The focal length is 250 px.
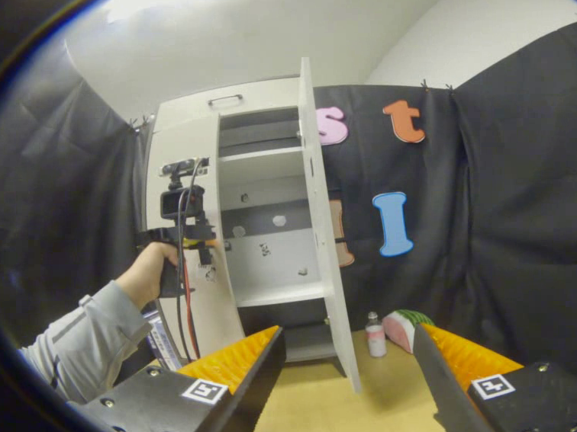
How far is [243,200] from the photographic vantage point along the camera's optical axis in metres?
0.964

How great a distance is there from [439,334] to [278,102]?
0.790 metres

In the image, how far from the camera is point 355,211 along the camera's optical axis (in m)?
1.011

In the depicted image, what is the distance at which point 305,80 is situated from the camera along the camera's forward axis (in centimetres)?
45.7

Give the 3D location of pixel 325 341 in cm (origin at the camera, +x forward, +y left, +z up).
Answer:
(74.0, -10.6, -49.4)

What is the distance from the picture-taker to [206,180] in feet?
2.074

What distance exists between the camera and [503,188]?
0.737 metres

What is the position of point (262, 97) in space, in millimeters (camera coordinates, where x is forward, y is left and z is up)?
(711, 107, 431)

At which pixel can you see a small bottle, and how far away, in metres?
(375,334), 0.726 metres

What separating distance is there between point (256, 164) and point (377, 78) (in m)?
2.025

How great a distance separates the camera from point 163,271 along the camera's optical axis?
1.193ft

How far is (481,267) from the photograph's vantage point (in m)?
0.877

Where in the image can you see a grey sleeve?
[78, 336]

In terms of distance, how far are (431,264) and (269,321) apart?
2.552ft

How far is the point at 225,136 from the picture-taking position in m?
0.847

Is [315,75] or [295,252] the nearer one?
[295,252]

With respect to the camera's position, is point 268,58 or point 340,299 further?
point 268,58

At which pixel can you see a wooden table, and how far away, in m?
[330,412], 0.441 m

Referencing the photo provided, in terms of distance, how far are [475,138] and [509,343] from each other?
119.5 centimetres

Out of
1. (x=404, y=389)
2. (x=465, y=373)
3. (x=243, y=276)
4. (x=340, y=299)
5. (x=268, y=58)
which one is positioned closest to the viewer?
(x=465, y=373)
